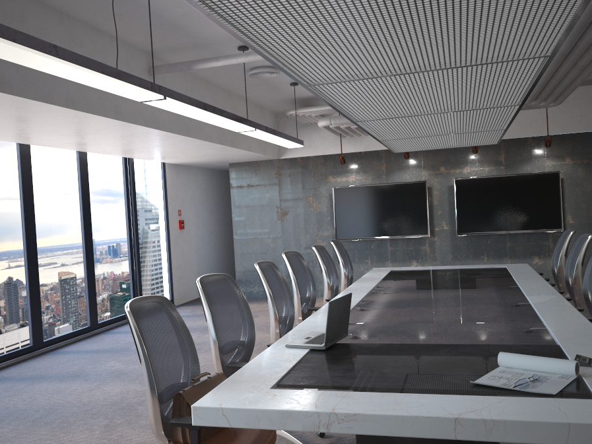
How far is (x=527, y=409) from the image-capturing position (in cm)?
226

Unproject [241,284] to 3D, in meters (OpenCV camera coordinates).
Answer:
(-1.02, 1.18, 10.95)

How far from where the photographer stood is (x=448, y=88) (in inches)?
153

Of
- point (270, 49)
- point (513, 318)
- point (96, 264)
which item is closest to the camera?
point (270, 49)

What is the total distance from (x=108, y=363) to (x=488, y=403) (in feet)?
16.7

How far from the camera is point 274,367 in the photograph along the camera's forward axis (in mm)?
3071

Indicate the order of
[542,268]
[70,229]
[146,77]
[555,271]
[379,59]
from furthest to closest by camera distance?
1. [542,268]
2. [70,229]
3. [555,271]
4. [146,77]
5. [379,59]

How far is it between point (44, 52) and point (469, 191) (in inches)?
308

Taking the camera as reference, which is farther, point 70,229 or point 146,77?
point 70,229

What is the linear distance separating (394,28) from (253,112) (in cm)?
707

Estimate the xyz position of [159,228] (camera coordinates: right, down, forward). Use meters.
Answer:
(-2.37, 0.11, 10.08)

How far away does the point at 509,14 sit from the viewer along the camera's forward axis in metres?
2.42

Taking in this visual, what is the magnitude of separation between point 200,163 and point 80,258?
3.34 meters

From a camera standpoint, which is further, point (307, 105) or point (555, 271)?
point (307, 105)

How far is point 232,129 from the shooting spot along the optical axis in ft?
19.9

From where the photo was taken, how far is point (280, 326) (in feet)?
15.3

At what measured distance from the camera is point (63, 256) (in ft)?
25.3

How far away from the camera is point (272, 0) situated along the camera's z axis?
2.09 meters

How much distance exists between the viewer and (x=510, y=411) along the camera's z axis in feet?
7.37

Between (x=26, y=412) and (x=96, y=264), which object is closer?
(x=26, y=412)

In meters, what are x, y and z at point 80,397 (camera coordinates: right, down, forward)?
(-1.95, 1.59, 5.24)

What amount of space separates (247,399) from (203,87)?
5711mm

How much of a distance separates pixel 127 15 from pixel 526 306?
4064 millimetres
